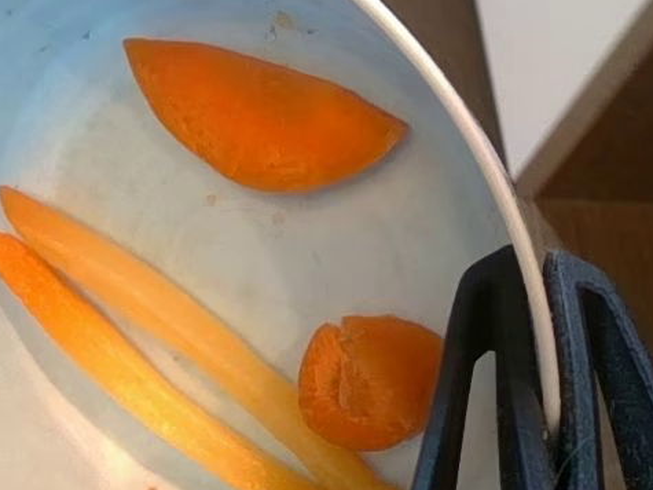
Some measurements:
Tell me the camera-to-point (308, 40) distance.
About 0.146 meters
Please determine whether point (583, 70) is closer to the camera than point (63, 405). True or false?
False
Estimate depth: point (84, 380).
About 0.174 meters
